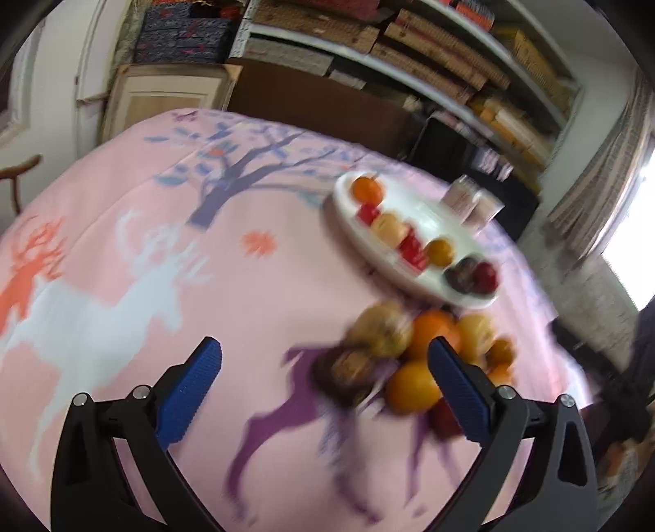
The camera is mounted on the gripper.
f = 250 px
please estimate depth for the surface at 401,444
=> That's 5.4 inches.
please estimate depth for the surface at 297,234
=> That's 9.9 inches.
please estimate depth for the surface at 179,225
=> That's 7.9 inches.
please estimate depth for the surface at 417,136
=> That's 41.0 inches.
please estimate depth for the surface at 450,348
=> That's 3.8 inches.
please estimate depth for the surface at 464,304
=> That's 8.4 inches.
